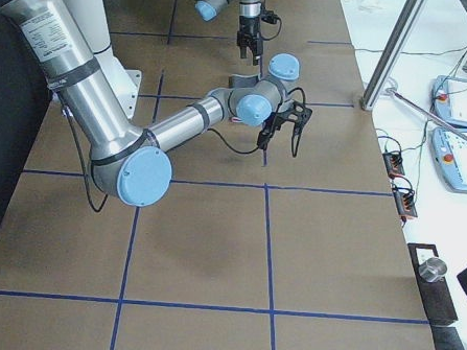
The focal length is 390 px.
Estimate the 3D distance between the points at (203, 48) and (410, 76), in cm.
92.6
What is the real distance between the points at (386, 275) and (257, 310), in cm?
37.7
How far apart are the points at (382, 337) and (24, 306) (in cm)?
92.2
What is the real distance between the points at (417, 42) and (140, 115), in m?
1.423
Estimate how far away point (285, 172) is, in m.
1.272
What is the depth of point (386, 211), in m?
1.180
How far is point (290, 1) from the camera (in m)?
1.881
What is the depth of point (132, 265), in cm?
108.2
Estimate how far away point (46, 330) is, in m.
0.979
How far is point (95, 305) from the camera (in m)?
1.016
